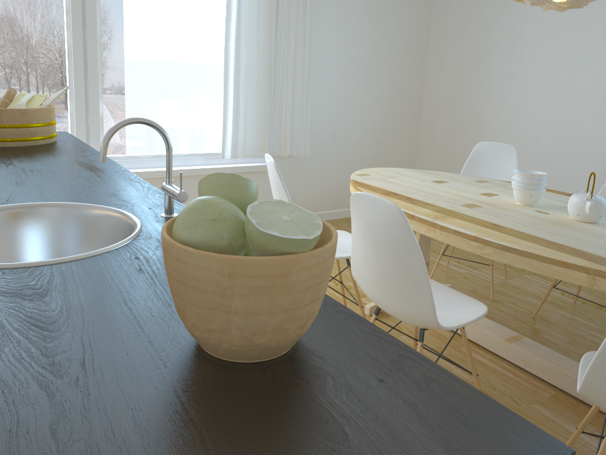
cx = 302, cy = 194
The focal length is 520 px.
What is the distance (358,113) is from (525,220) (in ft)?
8.67

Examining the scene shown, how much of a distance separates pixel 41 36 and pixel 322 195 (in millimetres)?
2483

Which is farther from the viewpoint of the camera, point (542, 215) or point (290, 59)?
point (290, 59)

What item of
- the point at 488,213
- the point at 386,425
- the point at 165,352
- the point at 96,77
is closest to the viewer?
the point at 386,425

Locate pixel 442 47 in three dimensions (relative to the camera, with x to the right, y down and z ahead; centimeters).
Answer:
(128, -136, 483)

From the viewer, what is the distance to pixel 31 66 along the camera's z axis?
3248 mm

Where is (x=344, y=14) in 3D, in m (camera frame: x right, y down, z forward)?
(0.35, -1.49, 4.35)

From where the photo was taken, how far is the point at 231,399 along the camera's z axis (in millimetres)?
526

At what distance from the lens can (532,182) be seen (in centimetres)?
241

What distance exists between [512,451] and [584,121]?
389 cm

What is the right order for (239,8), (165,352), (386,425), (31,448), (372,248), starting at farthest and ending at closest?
(239,8) > (372,248) > (165,352) > (386,425) > (31,448)

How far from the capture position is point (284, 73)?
4063 millimetres

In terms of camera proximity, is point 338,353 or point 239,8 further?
point 239,8

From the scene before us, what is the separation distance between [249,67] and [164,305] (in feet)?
10.9

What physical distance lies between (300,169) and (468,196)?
6.68 ft

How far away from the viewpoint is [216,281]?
0.53 m

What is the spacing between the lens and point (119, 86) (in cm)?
357

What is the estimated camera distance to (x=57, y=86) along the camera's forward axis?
335 cm

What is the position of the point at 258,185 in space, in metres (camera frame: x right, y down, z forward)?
(-0.36, -0.07, 4.25)

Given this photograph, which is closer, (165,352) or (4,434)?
(4,434)

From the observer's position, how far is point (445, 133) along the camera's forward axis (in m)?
4.88

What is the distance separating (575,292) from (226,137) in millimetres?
2617

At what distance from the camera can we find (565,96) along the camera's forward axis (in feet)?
12.8
